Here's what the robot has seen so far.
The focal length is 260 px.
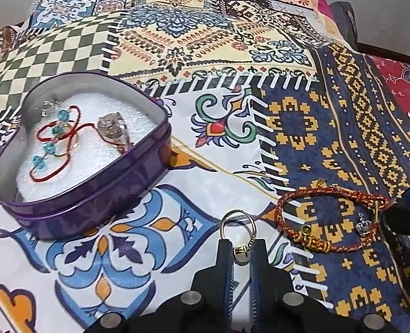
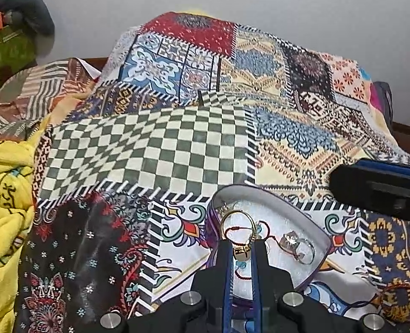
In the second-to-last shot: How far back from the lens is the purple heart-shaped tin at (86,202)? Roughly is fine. approx. 11 cm
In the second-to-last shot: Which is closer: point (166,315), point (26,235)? point (166,315)
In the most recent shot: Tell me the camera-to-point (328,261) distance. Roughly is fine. approx. 20 cm
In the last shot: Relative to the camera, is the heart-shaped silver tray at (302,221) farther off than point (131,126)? no
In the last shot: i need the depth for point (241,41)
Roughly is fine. approx. 67 cm
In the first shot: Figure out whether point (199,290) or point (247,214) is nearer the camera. point (199,290)
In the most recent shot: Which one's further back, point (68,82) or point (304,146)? point (68,82)
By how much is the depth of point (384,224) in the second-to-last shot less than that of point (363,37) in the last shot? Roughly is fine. 108 cm
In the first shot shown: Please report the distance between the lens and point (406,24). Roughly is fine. approx. 131 cm
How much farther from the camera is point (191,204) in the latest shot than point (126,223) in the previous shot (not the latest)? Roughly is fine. 10 cm
